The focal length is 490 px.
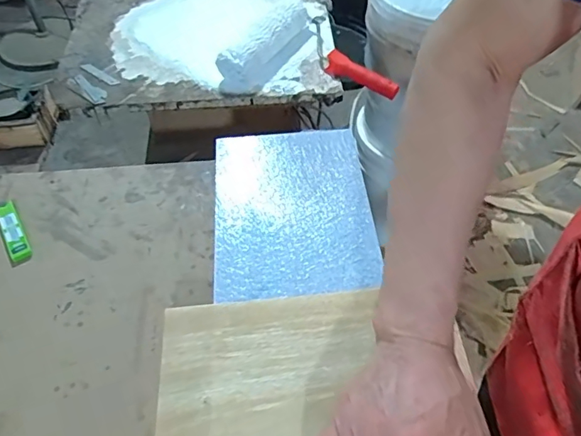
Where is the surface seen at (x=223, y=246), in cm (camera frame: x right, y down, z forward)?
(-7.8, 3.4, 57.5)

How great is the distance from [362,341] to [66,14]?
7.824ft

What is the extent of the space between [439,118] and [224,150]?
350 millimetres

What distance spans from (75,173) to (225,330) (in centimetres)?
38.3

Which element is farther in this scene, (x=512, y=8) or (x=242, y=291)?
(x=242, y=291)

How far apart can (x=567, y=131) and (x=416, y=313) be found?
1.951 meters

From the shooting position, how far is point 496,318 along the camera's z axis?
141.8 centimetres

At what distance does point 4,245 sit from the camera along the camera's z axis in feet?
2.124

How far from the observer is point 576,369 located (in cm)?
39.7

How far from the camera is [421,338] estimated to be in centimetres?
39.4

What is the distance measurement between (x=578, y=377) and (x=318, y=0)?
97.1 centimetres

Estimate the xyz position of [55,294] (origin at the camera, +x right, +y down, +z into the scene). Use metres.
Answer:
(-0.287, 0.093, 0.600)

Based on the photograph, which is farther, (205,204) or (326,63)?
(326,63)

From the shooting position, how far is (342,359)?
0.488m

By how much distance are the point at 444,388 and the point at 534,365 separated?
9.60 inches

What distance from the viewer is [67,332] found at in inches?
22.38

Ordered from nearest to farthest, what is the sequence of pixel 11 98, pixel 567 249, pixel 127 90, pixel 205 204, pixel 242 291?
pixel 567 249, pixel 242 291, pixel 205 204, pixel 11 98, pixel 127 90

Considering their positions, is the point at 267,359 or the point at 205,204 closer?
the point at 267,359

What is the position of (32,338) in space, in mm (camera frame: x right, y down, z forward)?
(-297, 139, 565)

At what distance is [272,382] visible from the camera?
1.573 feet

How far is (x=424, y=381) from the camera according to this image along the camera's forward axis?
0.373 metres

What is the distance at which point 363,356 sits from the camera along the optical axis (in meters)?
0.487

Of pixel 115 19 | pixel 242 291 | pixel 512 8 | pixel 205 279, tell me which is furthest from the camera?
pixel 115 19
